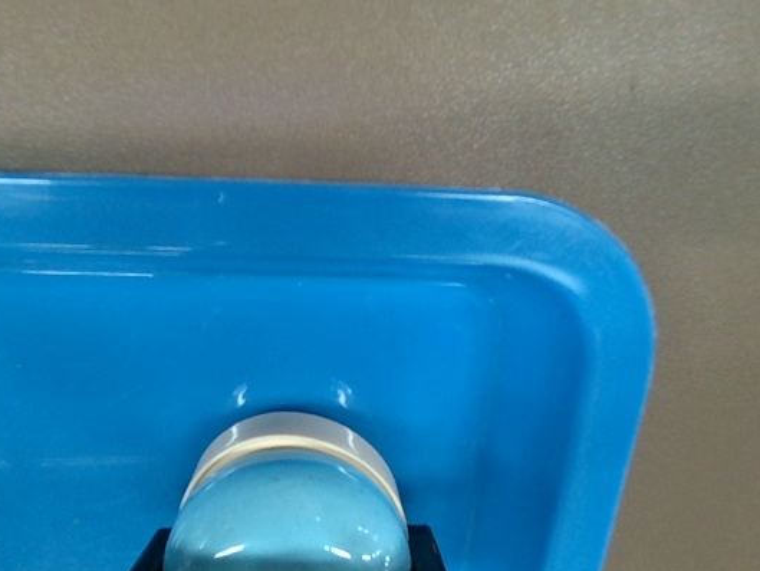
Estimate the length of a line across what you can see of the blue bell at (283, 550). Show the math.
Real size ≈ 5.5 cm
Endpoints: (165, 550), (408, 550)
Size in pixels = 408 − 165 = 243 px
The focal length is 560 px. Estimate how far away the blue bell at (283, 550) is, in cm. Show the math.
Depth = focal length × real size / size in pixels = 560 × 5.5 / 243 = 12.7 cm
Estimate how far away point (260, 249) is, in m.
0.109
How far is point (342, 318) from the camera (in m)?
0.141
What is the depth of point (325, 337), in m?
0.143
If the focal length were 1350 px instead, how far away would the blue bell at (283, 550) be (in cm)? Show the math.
Depth = focal length × real size / size in pixels = 1350 × 5.5 / 243 = 30.6 cm
